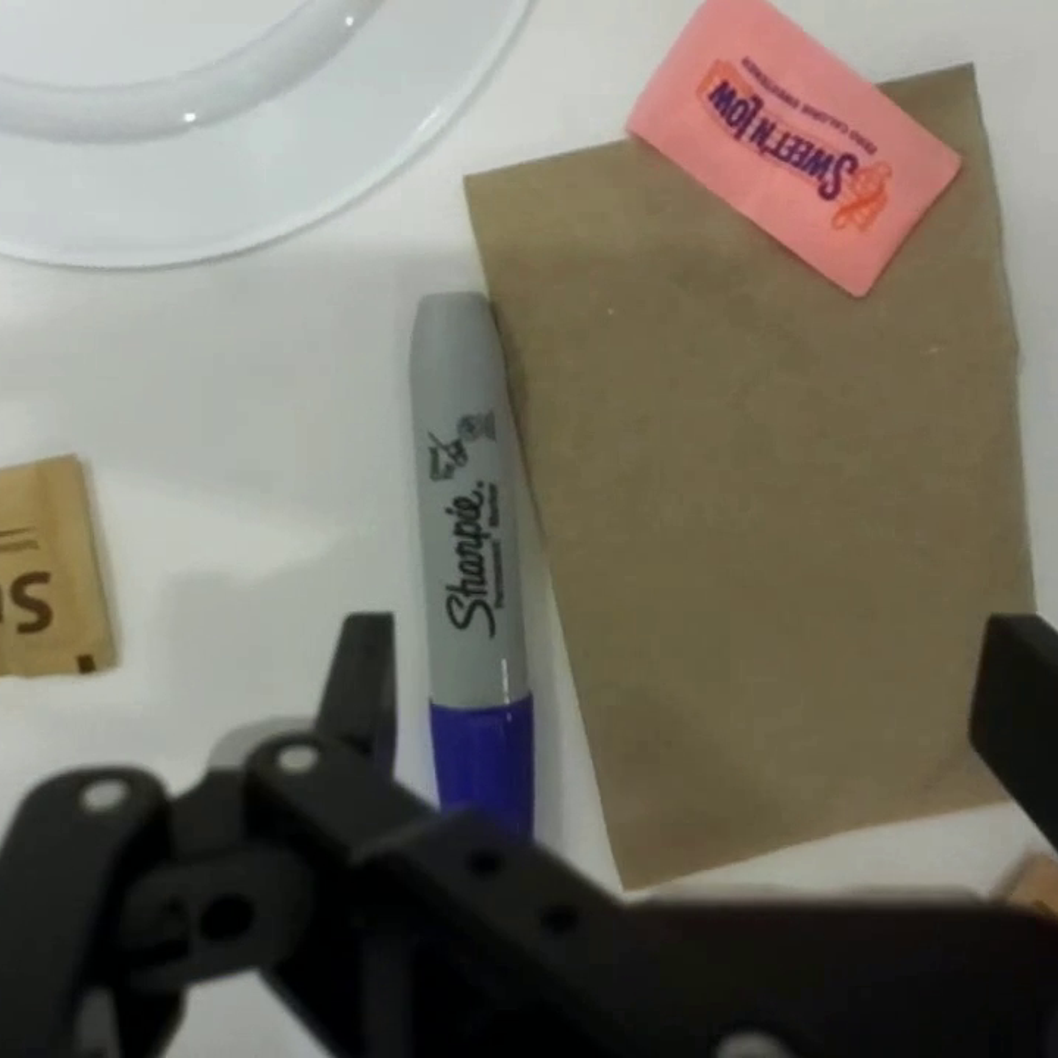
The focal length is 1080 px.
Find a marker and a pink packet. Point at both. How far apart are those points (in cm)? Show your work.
Marker: at (481, 758), depth ≈ 23.4 cm
Pink packet: at (782, 130), depth ≈ 22.0 cm
Offset across the image ≈ 14.5 cm
Depth offset = 23.4 - 22.0 = 1.4 cm
Distance = √(offset across the image² + depth offset²) = √(14.5² + 1.4²) = 14.6 cm
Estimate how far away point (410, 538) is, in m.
0.237
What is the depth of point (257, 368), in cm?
22.7
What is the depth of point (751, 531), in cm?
24.0
